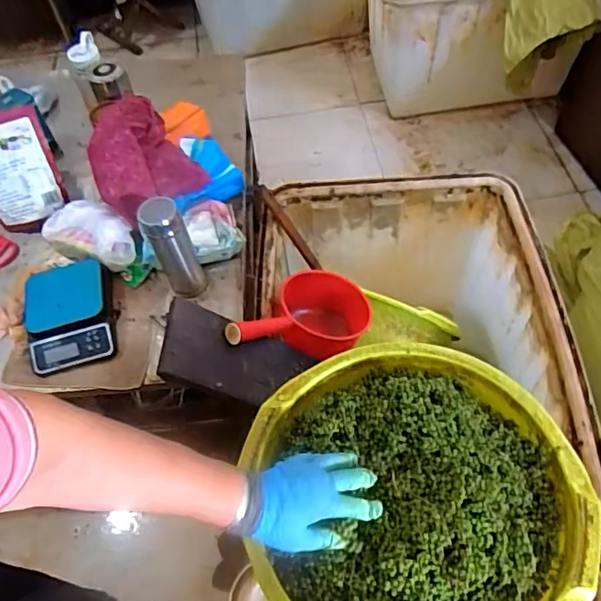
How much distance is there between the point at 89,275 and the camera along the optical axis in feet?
3.378

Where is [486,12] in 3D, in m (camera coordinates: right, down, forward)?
(0.592, -0.910, 1.734)

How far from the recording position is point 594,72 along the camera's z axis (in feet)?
5.469

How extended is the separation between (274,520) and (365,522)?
5.11 inches

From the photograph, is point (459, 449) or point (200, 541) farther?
point (200, 541)

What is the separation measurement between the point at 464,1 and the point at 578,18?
328 millimetres

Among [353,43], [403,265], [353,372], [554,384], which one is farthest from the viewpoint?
[353,43]

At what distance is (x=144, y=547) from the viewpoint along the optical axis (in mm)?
1237

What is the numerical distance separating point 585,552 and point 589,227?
918 mm

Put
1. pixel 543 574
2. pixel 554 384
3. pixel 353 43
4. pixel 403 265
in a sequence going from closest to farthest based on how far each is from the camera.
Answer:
pixel 543 574
pixel 554 384
pixel 403 265
pixel 353 43

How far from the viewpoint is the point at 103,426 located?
434 mm

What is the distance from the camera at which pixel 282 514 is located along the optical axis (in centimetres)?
52.4

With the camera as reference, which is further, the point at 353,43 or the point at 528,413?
the point at 353,43

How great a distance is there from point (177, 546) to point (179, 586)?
0.319 ft

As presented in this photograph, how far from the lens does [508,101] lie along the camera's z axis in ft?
6.338

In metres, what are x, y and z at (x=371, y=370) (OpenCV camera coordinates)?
(0.103, 0.102, 0.748)

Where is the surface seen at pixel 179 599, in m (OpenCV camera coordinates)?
(-0.270, 0.671, 1.139)

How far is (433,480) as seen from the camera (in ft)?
1.977

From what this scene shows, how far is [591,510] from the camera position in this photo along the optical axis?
584 millimetres

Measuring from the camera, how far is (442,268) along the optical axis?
51.92 inches

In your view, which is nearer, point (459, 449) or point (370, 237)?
point (459, 449)

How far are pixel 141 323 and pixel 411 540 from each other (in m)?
0.645

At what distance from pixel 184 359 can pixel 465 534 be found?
455 mm
